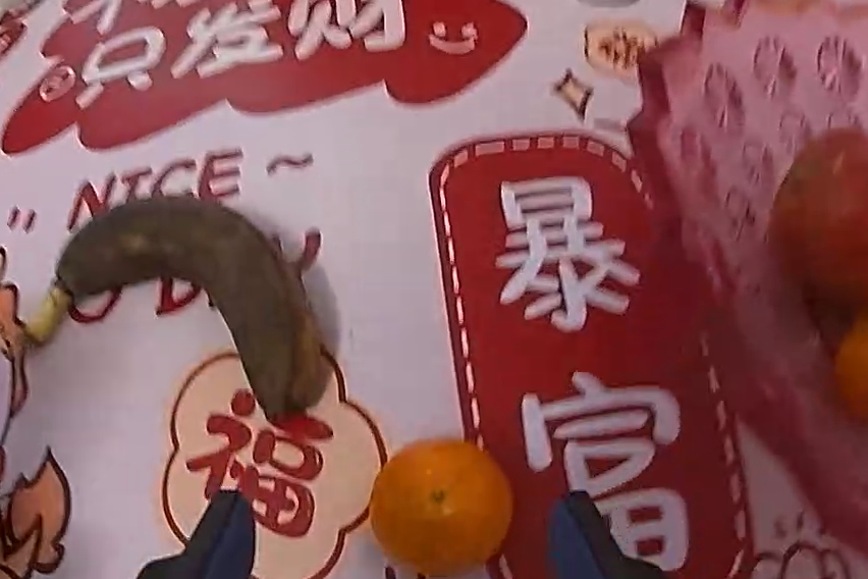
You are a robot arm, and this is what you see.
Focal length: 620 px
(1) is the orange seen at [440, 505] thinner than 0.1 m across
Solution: yes
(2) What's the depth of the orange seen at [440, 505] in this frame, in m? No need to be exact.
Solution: 0.16
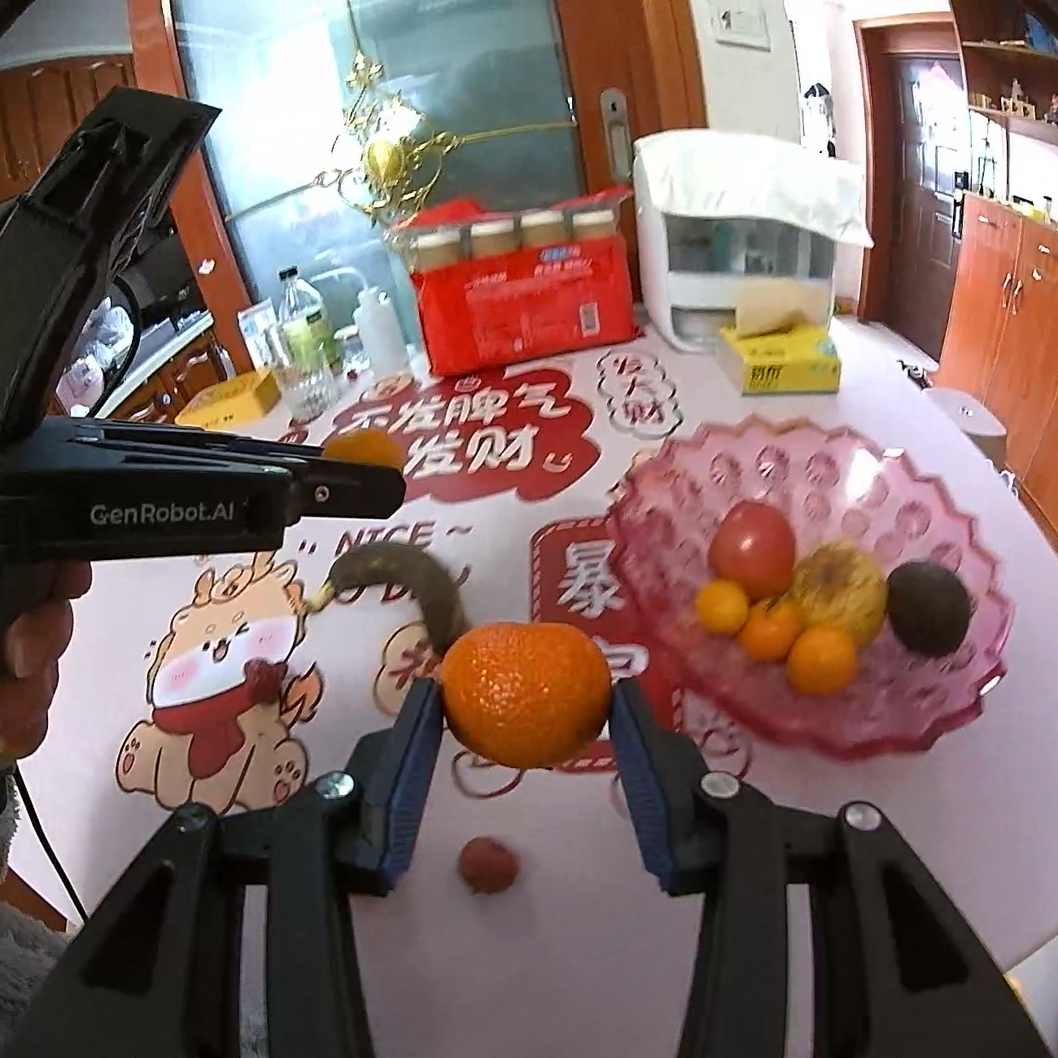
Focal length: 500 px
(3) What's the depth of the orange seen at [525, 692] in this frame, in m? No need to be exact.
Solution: 0.10
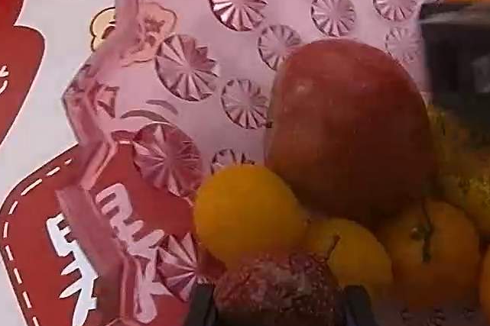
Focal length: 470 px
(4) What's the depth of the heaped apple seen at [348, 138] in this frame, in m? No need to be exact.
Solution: 0.14
